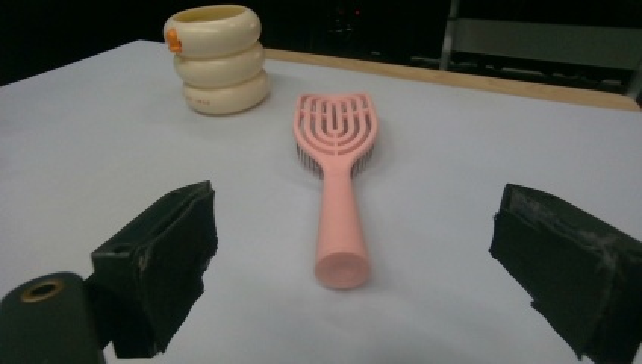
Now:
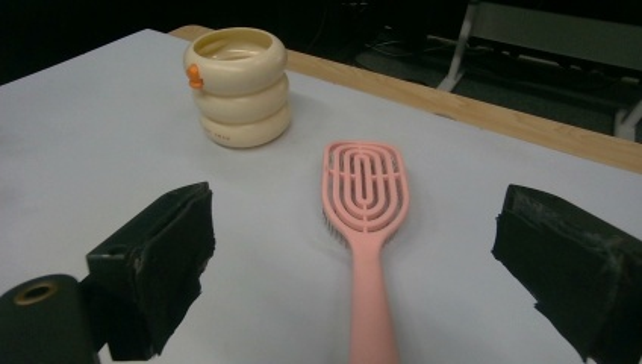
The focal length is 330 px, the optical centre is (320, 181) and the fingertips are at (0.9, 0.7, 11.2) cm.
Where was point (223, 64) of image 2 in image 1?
[199, 26]
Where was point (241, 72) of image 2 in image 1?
[216, 33]
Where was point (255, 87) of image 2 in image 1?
[230, 48]
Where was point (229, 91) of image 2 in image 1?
[206, 53]
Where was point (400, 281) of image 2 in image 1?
[373, 202]
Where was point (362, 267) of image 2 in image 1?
[331, 180]
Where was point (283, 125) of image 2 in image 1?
[261, 93]
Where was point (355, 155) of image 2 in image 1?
[327, 101]
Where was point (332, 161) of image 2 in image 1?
[304, 106]
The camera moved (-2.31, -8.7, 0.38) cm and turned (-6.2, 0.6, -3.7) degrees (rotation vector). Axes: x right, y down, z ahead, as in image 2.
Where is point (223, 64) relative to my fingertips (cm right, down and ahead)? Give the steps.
In image 1: (199, 26)
Lens distortion: small
Without the rotation = (199, 26) rotated by (6.2, -0.6, 3.7) degrees = (200, -29)
Shift in y = -29 - 64 = -93 px
Pixels from centre = -29 - 181 = -210 px
Depth = (focal length * move down - pixels from centre * move ahead) / shift = (330 * (-8.7) - (-210) * 0.38) / (-93) = (-2871 - (-79.8)) / (-93) = -2791.2 / (-93) = 30.0 cm
Right of the camera = (x - centre x) * depth / focal length = (223 - 320) * 30.0 / 330 = -8.8 cm
Down from the camera = (y - centre y) * depth / focal length = (64 - 181) * 30.0 / 330 = -10.6 cm
Offset = (right, down, depth) - fingertips = (-8.8, -10.6, 30.0) - (0.9, 0.7, 11.2) = (-9.7, -11.3, 18.8) cm
Is that point where the fingertips would close? no
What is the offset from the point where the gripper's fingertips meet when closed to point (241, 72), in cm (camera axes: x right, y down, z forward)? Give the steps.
In image 1: (216, 33)
Lens distortion: small
Without the rotation = (216, 33) rotated by (6.2, -0.6, 3.7) degrees = (218, -20)
Shift in y = -20 - 72 = -92 px
Pixels from centre = -20 - 181 = -201 px
Depth = (focal length * move down - pixels from centre * move ahead) / shift = (330 * (-8.7) - (-201) * 0.38) / (-92) = (-2871 - (-76.38)) / (-92) = -2794.62 / (-92) = 30.4 cm
Right of the camera = (x - centre x) * depth / focal length = (241 - 320) * 30.4 / 330 = -7.3 cm
Down from the camera = (y - centre y) * depth / focal length = (72 - 181) * 30.4 / 330 = -10.0 cm
Offset = (right, down, depth) - fingertips = (-7.3, -10.0, 30.4) - (0.9, 0.7, 11.2) = (-8.2, -10.7, 19.2) cm
Is that point where the fingertips would close? no
